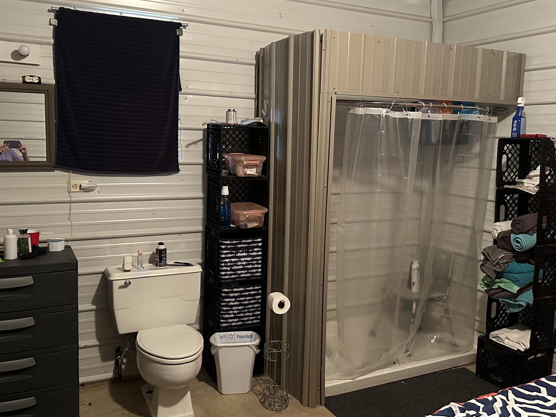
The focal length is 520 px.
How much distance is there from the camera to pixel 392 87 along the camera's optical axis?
3.19 meters

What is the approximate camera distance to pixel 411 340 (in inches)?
143

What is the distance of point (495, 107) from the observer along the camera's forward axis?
3634mm

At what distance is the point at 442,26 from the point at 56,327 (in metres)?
3.58

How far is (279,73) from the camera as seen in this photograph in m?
3.32

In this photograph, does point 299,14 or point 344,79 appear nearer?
point 344,79

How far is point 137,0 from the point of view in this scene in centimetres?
324

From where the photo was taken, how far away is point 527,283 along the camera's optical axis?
10.7ft

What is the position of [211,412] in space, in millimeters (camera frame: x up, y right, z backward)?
(-1204, -391, -3131)

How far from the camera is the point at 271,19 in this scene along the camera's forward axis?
363 cm

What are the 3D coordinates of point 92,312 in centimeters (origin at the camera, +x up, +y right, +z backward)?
(-67, -120, -339)

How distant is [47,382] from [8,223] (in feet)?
3.14

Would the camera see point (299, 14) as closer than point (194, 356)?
No

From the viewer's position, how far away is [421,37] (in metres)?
4.21

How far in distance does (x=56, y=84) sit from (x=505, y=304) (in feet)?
10.2

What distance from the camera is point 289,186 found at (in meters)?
3.23

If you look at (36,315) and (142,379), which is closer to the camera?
(36,315)

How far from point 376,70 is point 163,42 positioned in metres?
1.35

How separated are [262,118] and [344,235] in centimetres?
99

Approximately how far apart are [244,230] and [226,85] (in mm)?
1002

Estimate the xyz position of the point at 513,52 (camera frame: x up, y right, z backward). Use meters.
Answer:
(1.07, 1.61, -3.56)
